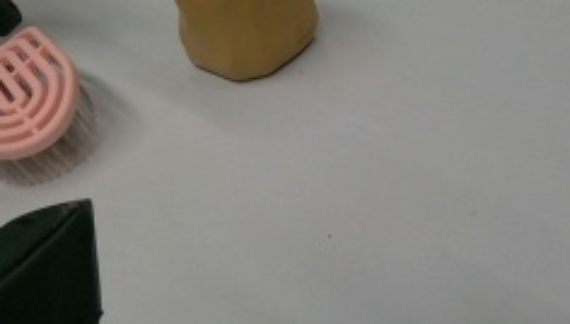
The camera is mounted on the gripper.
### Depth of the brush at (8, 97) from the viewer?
That's 28.7 cm.

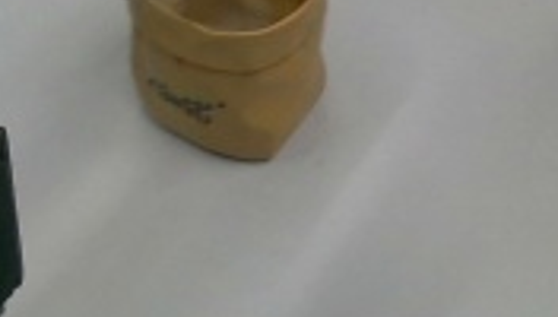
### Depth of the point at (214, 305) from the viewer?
That's 26.5 cm.

